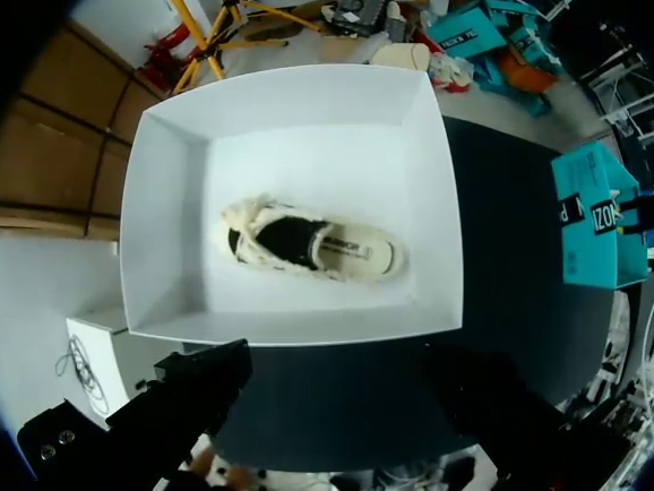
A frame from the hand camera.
Q: the depth at point <293, 304>?
A: 34.0 centimeters
Q: What's the distance from my viewpoint to the white box at <306, 140>?
A: 35.2 centimeters
Q: How far apart, point to point, are the white box at <306, 140> and the cream shoe at <310, 246>?
A: 19.0 centimeters
Q: Quick check: how far is point <412, 369> from point <381, 343>?
A: 7.4 centimeters
Q: Compute the norm of the vector from point <259, 313> to point <287, 379>.
A: 11.8 centimeters
